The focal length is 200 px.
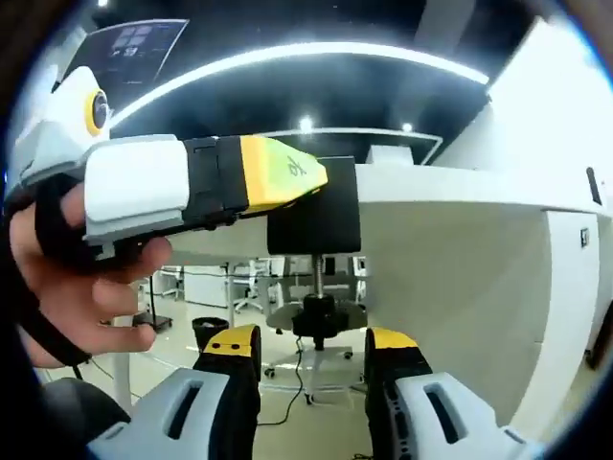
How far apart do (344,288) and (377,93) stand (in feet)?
8.87

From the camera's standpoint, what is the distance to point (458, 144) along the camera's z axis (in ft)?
8.92

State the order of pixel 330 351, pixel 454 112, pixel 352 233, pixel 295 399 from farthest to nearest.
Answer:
1. pixel 454 112
2. pixel 330 351
3. pixel 295 399
4. pixel 352 233

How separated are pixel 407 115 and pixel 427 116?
38.3cm

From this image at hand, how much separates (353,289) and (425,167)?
1.19 metres

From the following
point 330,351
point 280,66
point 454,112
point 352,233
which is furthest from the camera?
point 454,112

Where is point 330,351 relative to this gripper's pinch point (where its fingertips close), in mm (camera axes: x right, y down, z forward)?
(91, 756, 1047)

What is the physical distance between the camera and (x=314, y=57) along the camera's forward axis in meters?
1.76

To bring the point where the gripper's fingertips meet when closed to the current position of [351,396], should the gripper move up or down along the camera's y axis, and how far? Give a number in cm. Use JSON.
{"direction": "down", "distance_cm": 76.3}

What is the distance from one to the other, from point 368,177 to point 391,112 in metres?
3.44

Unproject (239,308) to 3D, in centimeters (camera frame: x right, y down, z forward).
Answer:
(-96.2, 99.5, 230.8)

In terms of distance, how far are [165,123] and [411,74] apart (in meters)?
3.83

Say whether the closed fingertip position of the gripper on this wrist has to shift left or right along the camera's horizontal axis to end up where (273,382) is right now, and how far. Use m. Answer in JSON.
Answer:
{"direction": "left", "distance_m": 0.241}

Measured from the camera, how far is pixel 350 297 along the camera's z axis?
1.21m

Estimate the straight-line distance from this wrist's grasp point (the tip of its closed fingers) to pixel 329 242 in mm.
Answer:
54

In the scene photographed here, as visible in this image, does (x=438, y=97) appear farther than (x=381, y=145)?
No

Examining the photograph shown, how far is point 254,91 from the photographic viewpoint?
220.3 cm

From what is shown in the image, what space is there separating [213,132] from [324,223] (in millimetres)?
3716

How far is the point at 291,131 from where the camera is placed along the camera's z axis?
302.3 centimetres

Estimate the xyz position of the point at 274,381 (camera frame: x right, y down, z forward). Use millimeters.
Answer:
(-227, 839, 866)

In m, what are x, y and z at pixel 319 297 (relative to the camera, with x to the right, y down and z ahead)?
(0.002, 0.042, 0.120)

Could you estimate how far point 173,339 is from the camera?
1.12m

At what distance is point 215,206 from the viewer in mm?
60

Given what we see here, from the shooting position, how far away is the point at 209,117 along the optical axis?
251.5 centimetres

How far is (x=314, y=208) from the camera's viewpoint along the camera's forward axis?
0.11 m

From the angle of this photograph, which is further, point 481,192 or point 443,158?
point 443,158

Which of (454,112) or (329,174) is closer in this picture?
(329,174)
